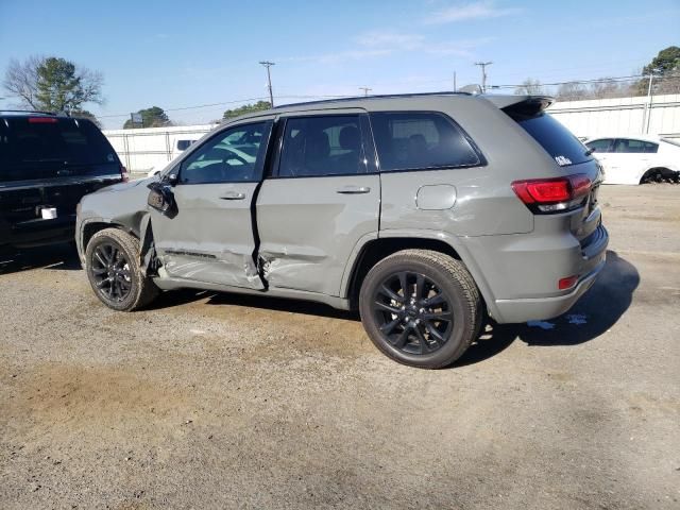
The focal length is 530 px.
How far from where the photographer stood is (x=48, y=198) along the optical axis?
6.60 meters

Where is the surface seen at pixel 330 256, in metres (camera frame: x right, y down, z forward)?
(-0.07, 0.01, 3.91)

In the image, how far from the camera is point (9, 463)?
2838 millimetres

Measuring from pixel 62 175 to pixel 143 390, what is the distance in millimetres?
4377

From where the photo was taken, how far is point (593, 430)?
298 cm

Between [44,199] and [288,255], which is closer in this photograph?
[288,255]

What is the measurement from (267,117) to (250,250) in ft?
3.54

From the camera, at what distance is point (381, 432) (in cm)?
303

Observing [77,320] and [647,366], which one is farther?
[77,320]

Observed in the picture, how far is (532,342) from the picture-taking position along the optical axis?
4172mm

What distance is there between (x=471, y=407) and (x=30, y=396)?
2.89m

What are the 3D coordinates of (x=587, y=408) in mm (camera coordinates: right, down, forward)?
(1481, 920, 3207)

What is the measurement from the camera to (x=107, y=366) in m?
4.02

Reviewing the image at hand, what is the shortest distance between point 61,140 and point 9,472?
5.33 metres

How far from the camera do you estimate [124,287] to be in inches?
203

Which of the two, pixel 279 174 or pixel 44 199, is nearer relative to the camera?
pixel 279 174

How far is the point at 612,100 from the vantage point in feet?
82.9

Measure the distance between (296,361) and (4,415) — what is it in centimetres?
190

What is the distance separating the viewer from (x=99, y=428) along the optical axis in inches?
124

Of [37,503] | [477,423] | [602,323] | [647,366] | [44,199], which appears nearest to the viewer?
[37,503]

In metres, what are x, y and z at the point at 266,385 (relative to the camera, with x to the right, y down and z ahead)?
(-0.50, 0.89, 3.64)

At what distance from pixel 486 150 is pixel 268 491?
236 cm

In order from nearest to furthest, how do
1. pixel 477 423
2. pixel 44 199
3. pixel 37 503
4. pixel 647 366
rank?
pixel 37 503 → pixel 477 423 → pixel 647 366 → pixel 44 199
